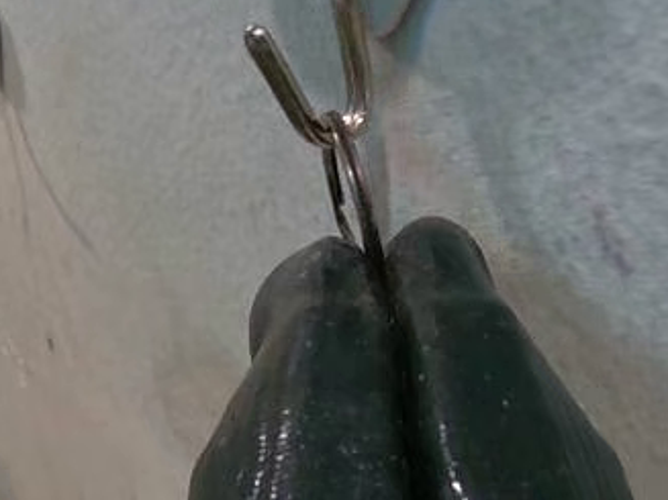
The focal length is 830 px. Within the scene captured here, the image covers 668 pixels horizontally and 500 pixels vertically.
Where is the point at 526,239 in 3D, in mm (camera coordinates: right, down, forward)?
(25, -2, 110)

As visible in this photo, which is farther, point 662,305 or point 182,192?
point 182,192

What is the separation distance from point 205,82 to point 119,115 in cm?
6.0

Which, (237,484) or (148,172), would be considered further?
(148,172)

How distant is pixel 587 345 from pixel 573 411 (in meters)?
0.04

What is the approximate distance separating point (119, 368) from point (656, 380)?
24.9cm

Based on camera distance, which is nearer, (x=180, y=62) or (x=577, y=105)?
(x=577, y=105)

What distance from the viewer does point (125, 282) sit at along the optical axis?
27.3 centimetres

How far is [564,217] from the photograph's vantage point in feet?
0.34

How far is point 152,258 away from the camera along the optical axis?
24.2cm

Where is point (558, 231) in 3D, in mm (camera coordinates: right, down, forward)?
(28, -2, 105)

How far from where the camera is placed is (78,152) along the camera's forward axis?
26.6 centimetres

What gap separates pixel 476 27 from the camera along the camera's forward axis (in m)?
0.10

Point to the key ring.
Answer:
(348, 170)

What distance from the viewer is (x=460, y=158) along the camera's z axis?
113 millimetres

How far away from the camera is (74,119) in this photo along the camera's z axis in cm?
25.7

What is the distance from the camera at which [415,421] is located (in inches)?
2.68
